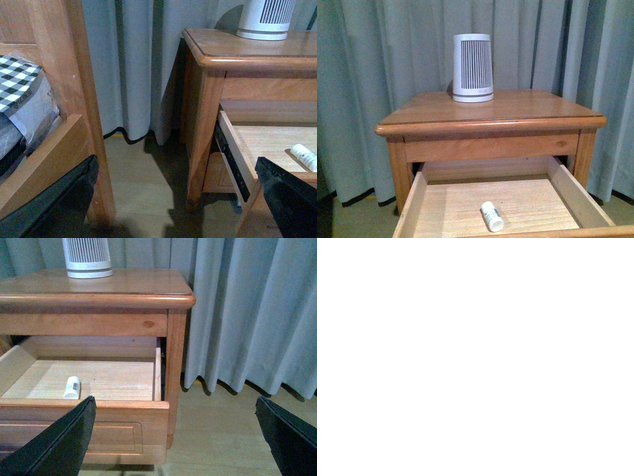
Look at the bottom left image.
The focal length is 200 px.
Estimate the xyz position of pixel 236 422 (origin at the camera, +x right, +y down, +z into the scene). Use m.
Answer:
(0.303, 0.248, 0.768)

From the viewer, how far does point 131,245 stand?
0.678 meters

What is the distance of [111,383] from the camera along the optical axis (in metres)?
0.468

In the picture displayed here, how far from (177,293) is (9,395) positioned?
429mm

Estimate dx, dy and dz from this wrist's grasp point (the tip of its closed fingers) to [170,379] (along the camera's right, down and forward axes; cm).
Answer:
(2.1, 2.8, 39.1)

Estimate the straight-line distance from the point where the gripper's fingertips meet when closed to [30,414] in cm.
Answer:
26.5

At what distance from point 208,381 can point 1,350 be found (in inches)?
28.71

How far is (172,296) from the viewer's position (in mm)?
385

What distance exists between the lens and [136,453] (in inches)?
12.95

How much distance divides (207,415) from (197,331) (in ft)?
1.113

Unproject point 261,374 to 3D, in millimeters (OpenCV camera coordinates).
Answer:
(456, 68, 871)

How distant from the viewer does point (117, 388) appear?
45.5 centimetres

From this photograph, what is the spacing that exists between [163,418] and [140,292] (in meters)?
0.248

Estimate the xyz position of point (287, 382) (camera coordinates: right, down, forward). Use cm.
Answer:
(58.6, 10.3, 89.0)

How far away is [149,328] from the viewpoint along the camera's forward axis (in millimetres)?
425

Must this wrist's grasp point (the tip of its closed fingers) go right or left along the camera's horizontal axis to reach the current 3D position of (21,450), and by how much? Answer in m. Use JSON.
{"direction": "left", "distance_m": 0.053}

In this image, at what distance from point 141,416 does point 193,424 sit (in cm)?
53.5

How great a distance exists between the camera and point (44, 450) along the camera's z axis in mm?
64

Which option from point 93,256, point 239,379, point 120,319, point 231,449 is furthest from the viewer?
point 239,379

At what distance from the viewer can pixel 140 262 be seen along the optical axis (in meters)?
0.709

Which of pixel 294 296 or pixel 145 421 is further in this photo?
pixel 294 296

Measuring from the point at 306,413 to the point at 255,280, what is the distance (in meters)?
0.586

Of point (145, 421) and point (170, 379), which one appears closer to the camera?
point (145, 421)

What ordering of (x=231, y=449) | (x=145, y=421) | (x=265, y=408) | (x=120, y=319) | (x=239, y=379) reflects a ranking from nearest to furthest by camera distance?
(x=265, y=408), (x=145, y=421), (x=120, y=319), (x=231, y=449), (x=239, y=379)

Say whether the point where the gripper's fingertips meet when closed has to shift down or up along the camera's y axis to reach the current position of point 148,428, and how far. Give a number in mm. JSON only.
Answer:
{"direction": "down", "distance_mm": 80}

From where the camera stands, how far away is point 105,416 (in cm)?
27.9

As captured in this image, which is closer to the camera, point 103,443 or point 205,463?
point 103,443
